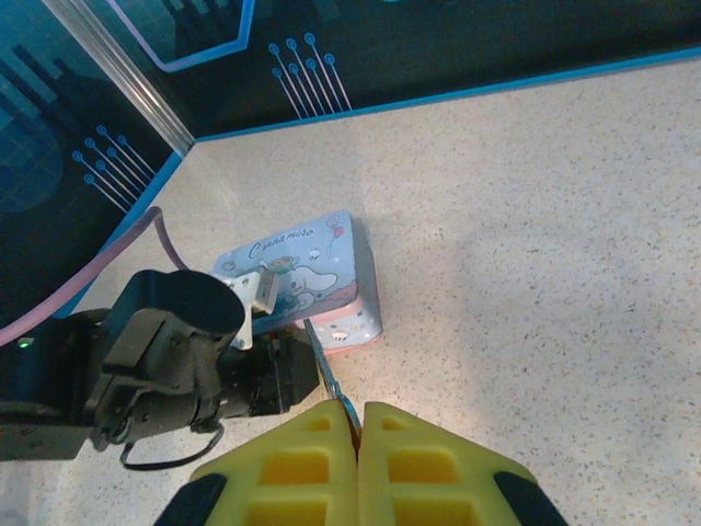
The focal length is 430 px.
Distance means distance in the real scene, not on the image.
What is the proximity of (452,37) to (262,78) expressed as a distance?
13.76 inches

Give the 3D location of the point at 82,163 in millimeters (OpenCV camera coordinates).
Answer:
(-503, -193, 793)

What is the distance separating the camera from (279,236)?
0.48m

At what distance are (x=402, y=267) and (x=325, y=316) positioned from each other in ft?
0.43

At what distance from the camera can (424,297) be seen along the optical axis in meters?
0.45

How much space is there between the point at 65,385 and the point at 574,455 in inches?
13.63

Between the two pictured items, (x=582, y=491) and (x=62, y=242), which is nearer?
(x=582, y=491)

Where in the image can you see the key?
[328, 373]

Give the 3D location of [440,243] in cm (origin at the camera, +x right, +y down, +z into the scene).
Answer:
(10.0, -2.7, 48.5)

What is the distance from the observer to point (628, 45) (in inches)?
21.55

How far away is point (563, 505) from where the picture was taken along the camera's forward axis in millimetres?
298

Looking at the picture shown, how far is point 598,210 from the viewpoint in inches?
16.87

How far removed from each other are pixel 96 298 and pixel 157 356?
55.2 centimetres

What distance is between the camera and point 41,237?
73.8cm

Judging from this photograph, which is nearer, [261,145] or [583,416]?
[583,416]

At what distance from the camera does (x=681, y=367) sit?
0.32m

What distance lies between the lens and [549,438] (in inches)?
12.84

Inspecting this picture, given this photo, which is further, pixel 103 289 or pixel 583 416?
pixel 103 289

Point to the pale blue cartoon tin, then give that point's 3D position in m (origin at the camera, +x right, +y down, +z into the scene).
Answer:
(301, 270), at (-0.051, 0.003, 0.436)
